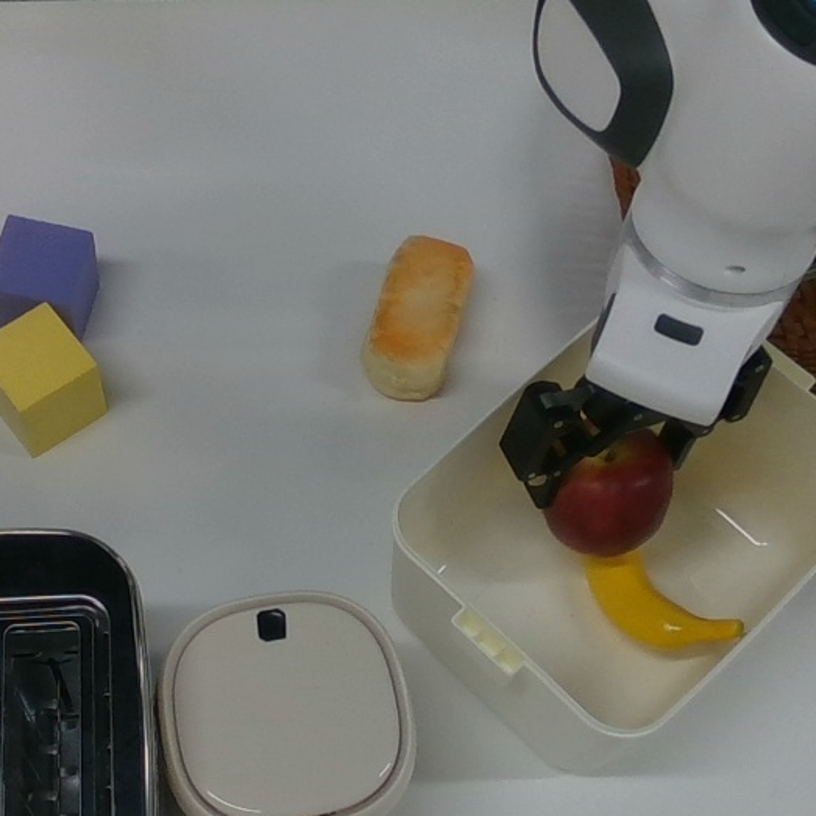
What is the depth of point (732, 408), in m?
0.801
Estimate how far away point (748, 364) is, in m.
0.768
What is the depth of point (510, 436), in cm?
78.0
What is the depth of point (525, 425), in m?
0.763
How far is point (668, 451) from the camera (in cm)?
84.7
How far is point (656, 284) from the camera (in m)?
0.649
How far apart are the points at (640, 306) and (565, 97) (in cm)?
10.3
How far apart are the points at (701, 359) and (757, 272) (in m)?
0.045
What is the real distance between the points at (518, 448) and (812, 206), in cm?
23.5
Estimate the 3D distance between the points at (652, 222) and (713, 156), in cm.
5.9
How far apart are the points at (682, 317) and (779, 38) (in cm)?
14.8
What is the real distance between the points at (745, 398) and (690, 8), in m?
0.278
